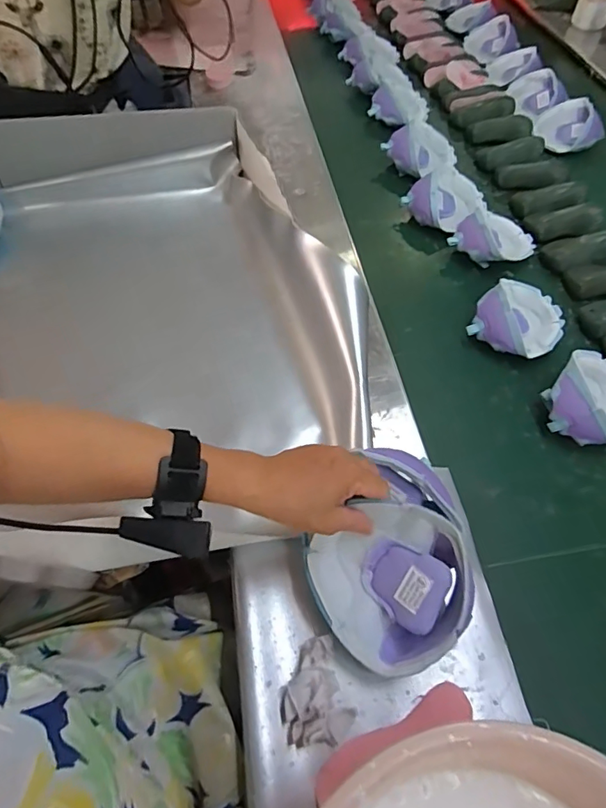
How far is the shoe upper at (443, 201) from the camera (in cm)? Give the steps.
Edge pixels: (418, 223), (467, 178)
Real span: about 12.1 cm
Span in pixels = sqrt((467 - 418)^2 + (223 - 178)^2) = 67 px
Focal length: about 500 px
Depth = focal length * real span / span in pixels = 500 * 12.1 / 67 = 90.3 cm
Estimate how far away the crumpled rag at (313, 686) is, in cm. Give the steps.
Edge pixels: (328, 635), (328, 753)
Real span: about 10.2 cm
Span in pixels = 753 - 635 = 118 px
Depth = focal length * real span / span in pixels = 500 * 10.2 / 118 = 43.2 cm
